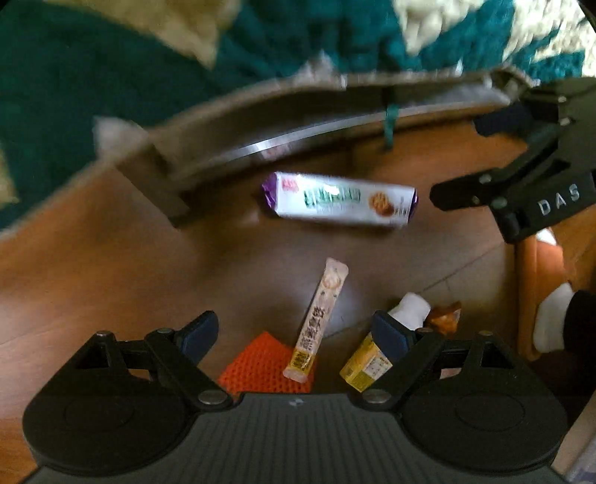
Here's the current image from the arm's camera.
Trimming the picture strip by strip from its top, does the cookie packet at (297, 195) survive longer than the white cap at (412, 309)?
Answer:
no
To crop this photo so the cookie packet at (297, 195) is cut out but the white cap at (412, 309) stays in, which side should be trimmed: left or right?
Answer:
left
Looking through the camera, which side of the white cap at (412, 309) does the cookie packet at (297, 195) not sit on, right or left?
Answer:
right
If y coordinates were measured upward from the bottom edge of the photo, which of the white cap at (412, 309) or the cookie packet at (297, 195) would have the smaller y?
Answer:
the white cap
